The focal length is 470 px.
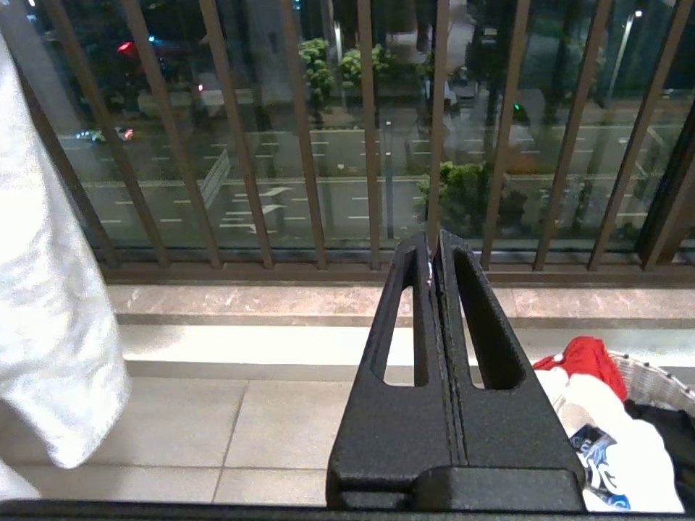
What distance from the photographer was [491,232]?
1.02m

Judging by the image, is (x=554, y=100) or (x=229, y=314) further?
(x=229, y=314)

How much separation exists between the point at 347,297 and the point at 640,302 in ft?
2.27

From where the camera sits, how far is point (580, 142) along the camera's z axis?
2.893 ft

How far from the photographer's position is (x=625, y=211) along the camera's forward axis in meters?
1.00

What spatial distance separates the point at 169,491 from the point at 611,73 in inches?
49.85

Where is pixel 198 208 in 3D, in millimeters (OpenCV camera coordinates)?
(-324, -113, 1056)

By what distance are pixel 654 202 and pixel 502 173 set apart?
14.46 inches

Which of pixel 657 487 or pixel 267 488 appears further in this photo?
pixel 267 488

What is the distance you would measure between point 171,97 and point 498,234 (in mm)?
732

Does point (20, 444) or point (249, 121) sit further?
point (20, 444)

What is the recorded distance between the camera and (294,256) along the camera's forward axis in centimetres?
115.4

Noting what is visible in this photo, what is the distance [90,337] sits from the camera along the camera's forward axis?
0.65 meters

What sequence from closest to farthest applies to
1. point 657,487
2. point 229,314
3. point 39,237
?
point 39,237, point 657,487, point 229,314

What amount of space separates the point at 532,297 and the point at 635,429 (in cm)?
41.7

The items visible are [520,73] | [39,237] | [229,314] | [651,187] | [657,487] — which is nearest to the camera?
[39,237]

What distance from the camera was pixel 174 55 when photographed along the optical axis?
847 millimetres

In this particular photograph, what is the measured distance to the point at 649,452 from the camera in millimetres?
686

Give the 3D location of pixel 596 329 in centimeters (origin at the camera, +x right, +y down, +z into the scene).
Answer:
(59.7, 16.5, 107.1)

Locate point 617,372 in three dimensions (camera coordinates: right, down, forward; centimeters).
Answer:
(48.9, 20.3, 80.5)

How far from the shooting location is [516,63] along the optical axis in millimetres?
782

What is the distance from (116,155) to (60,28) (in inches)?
9.41

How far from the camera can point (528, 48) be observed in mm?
769
